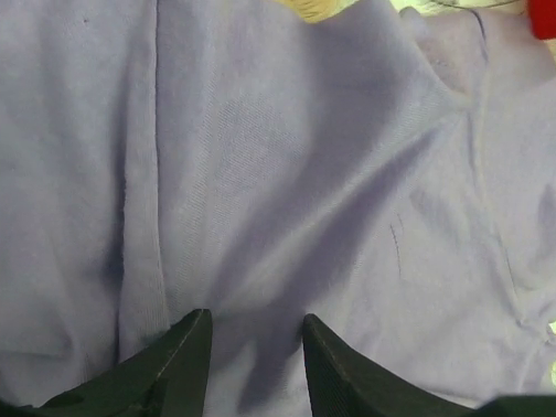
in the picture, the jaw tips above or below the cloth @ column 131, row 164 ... below
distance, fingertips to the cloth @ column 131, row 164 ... 2.5 in
